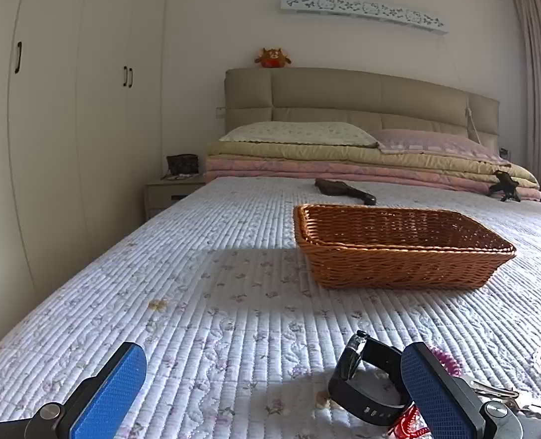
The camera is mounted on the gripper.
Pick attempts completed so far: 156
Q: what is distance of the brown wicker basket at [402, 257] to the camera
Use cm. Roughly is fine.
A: Approximately 29 cm
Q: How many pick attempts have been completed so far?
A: 156 pick attempts
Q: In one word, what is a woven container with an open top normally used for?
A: Storage
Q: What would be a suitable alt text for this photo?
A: A brown wicker basket and a few small items rest on a quilted bed, with blue gripper pads in the foreground.
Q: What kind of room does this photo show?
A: It shows a bedroom with a large bed and fitted cupboards.
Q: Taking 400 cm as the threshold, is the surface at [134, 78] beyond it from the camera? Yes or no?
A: No
